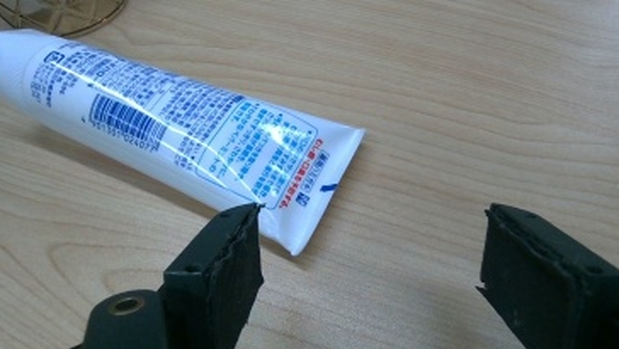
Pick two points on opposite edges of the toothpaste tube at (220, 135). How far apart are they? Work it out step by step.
Real size ≈ 14.5 cm
Opposite edges: (19, 31), (330, 193)
Size in the image = √((330 − 19)² + (193 − 31)²) = 351 px
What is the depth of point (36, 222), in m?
0.149
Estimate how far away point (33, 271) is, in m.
0.138
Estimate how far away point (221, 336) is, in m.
0.071
